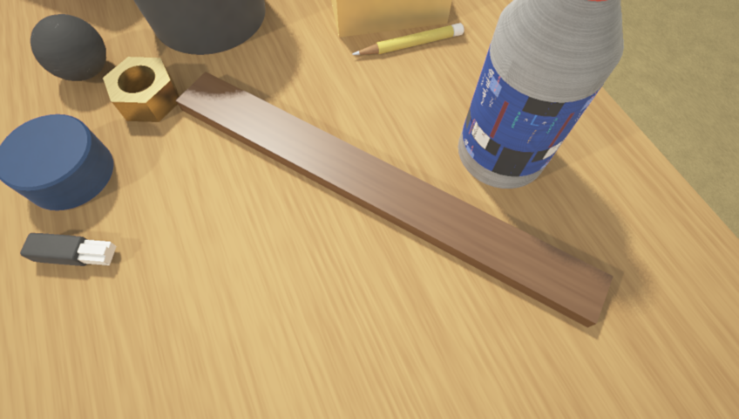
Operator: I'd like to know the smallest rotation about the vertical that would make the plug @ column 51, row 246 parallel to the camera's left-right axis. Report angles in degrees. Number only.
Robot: 5
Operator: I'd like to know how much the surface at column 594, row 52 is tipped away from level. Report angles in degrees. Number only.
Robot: 60
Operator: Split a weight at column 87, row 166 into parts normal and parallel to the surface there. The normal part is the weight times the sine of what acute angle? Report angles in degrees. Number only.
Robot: 0
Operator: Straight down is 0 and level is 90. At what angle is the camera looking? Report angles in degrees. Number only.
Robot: 26
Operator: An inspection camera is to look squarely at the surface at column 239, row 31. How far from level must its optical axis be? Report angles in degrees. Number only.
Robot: 4
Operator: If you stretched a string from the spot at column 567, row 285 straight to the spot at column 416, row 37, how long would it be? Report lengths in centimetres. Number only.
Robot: 20.3
